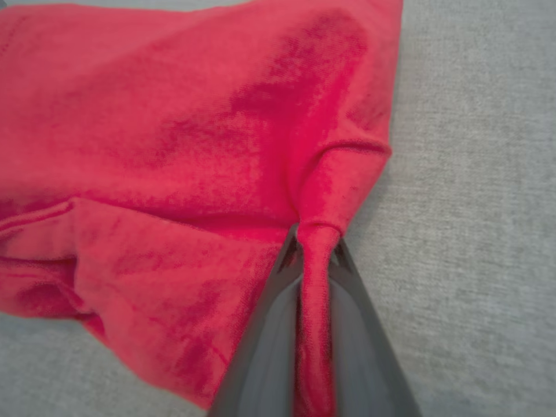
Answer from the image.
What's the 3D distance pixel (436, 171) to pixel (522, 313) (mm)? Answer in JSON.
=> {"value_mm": 52}
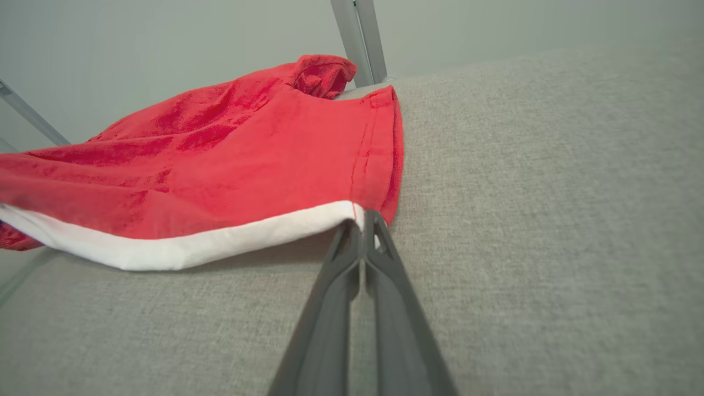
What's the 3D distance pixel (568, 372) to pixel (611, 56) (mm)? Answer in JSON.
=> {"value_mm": 226}
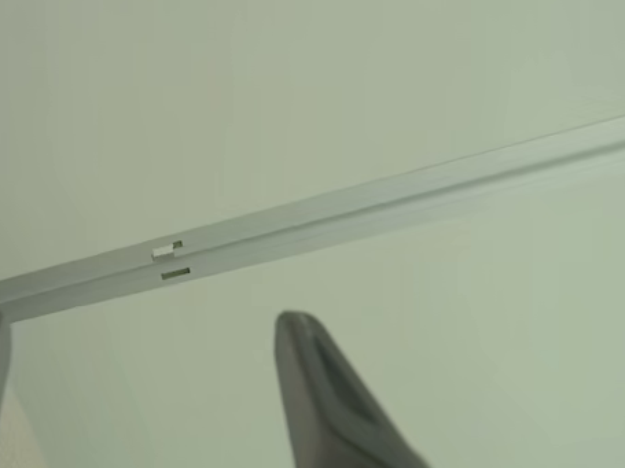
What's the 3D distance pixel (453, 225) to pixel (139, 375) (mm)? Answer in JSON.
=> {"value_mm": 419}
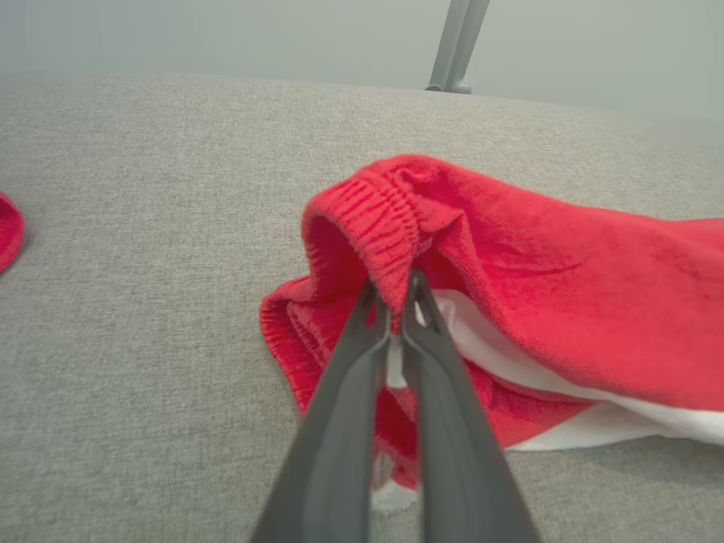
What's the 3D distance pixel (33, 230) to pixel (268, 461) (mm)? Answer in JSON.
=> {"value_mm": 156}
